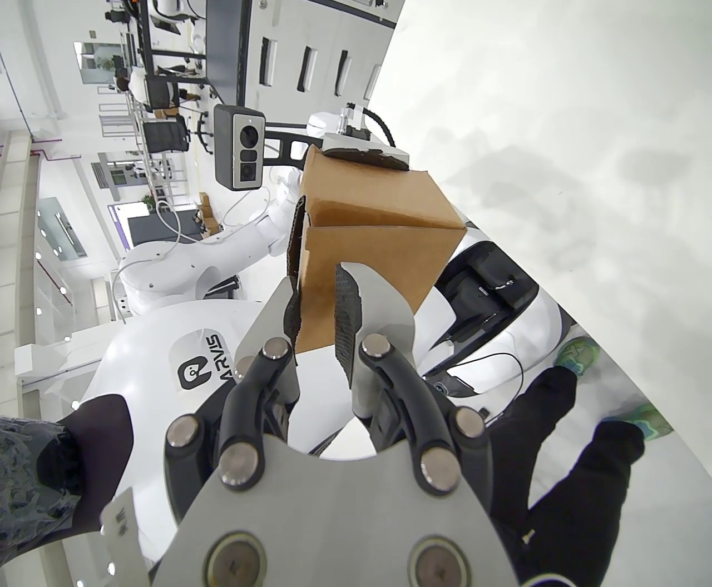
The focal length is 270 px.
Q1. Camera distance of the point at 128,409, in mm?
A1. 264 mm.

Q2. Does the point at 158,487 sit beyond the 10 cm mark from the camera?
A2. Yes.

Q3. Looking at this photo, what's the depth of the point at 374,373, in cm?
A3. 8.3 cm.

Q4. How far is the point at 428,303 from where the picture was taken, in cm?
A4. 58.5 cm.

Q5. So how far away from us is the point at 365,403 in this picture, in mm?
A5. 89 mm.

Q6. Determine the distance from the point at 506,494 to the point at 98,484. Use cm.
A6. 75.0 cm.

